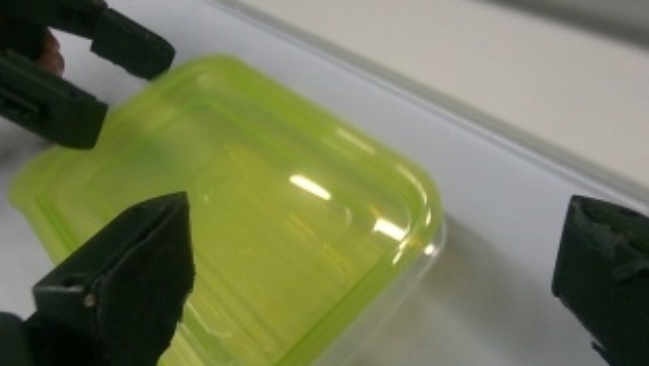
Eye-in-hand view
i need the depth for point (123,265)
68mm, roughly.
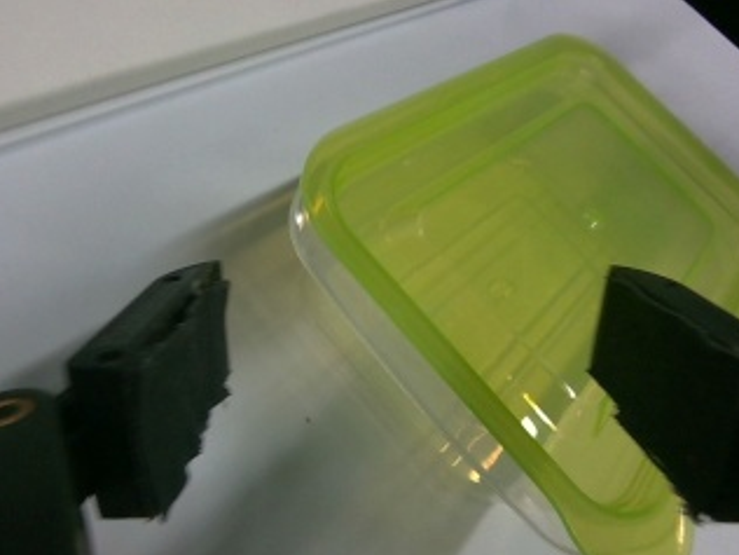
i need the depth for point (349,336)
152mm, roughly.
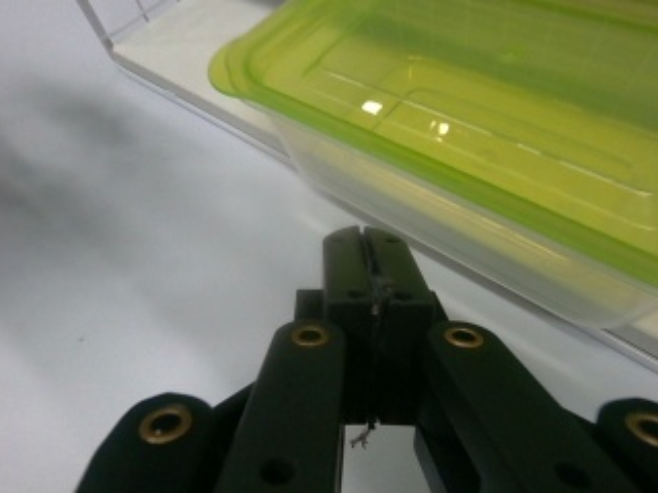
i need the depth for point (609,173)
165mm, roughly.
